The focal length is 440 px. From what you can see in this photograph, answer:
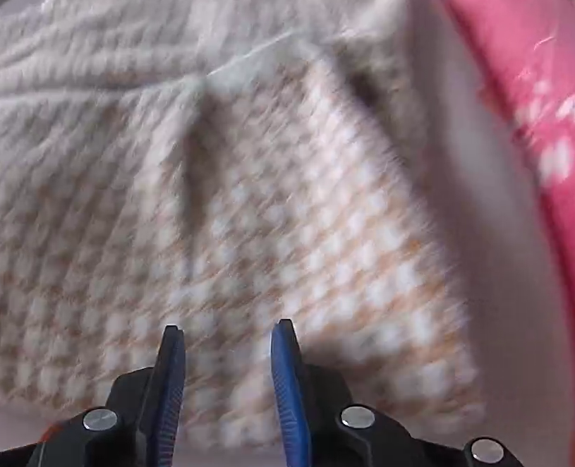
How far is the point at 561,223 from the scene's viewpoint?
18.6 cm

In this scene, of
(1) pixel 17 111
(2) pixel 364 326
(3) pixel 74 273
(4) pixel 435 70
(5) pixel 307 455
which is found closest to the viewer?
(5) pixel 307 455

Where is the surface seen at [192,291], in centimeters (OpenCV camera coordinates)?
(-3.3, 2.1, 14.9)

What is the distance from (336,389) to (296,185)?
97 mm

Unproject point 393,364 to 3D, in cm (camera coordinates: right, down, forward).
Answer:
(2.9, 3.5, 11.0)

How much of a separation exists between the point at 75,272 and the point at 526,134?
246 millimetres

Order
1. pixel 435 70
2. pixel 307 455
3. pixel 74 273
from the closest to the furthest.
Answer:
1. pixel 307 455
2. pixel 74 273
3. pixel 435 70

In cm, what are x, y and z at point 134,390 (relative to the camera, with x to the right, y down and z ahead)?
(-3.3, 3.5, 8.8)

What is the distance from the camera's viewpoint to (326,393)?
9.0cm

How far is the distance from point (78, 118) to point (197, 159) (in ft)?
0.231

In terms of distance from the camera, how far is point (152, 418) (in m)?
0.079

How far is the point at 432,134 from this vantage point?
200 millimetres

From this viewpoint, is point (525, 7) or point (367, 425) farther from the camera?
point (525, 7)

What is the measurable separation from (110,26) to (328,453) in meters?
0.307

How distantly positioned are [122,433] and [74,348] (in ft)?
0.248

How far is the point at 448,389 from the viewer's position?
103 millimetres

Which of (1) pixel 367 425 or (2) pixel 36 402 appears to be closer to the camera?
(1) pixel 367 425

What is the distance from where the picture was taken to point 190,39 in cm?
25.7

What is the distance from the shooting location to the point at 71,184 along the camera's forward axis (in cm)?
17.5

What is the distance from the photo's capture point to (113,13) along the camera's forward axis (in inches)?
11.39

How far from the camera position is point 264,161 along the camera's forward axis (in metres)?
0.184

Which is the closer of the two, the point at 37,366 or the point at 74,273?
the point at 37,366

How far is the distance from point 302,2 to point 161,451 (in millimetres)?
297
